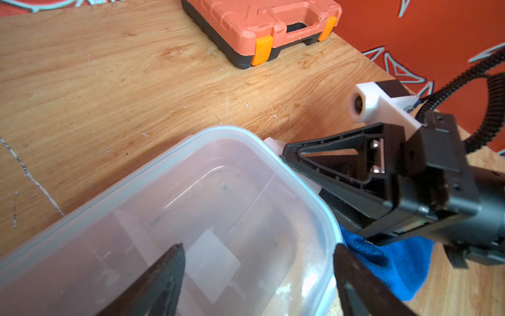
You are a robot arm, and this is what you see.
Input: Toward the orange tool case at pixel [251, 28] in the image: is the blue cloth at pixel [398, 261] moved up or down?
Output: Up
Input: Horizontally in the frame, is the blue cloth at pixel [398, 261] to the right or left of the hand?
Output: Right
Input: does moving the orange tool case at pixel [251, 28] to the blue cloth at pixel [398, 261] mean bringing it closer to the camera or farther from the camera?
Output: Closer
